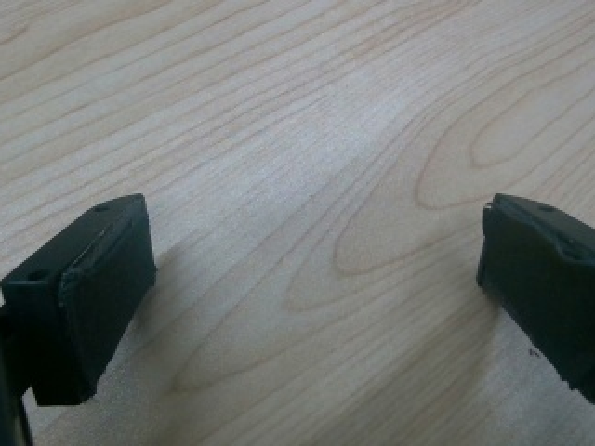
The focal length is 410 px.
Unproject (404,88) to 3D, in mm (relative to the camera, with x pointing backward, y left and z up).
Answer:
(-128, -34, 43)

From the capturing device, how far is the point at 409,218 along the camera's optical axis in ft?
0.360

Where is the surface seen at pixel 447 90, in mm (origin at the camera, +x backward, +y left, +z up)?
(-128, -47, 42)

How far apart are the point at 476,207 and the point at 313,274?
0.161ft

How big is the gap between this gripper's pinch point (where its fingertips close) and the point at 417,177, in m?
0.031

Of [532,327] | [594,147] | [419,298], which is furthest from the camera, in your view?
[594,147]

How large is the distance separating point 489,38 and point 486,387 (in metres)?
0.113

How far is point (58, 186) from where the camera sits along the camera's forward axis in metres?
0.112

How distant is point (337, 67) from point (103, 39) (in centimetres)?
8.0

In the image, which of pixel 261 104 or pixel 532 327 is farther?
pixel 261 104

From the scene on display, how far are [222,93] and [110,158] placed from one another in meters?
0.039

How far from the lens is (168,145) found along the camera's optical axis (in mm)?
118

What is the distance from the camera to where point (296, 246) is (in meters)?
0.106

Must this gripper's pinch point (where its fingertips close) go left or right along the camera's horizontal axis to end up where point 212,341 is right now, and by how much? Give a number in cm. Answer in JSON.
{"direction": "left", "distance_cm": 2.7}

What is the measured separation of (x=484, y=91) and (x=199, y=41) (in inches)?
3.71

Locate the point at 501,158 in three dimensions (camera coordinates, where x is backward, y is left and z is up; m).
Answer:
(-0.118, -0.059, 0.019)

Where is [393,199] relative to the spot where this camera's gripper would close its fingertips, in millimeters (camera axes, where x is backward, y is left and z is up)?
(0, -19, 8)

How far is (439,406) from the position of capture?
9.1 centimetres

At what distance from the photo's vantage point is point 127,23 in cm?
13.8

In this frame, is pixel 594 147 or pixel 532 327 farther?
pixel 594 147

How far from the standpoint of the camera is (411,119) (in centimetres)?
12.3

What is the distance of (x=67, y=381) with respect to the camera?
0.064 m

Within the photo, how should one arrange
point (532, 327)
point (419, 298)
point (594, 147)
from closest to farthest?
point (532, 327), point (419, 298), point (594, 147)

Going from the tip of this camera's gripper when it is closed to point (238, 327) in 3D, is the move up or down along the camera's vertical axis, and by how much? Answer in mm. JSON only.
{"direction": "down", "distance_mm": 23}

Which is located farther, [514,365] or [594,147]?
[594,147]

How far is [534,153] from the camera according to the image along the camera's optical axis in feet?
0.392

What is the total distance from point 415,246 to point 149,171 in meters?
0.076
